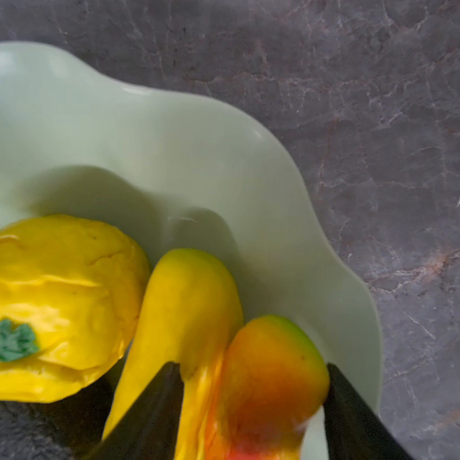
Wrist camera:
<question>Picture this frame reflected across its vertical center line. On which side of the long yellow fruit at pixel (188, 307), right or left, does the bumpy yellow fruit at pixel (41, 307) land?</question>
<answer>right</answer>
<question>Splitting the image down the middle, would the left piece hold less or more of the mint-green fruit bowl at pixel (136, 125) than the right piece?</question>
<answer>more</answer>
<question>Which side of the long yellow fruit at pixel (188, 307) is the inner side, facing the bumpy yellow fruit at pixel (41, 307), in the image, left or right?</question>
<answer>left</answer>
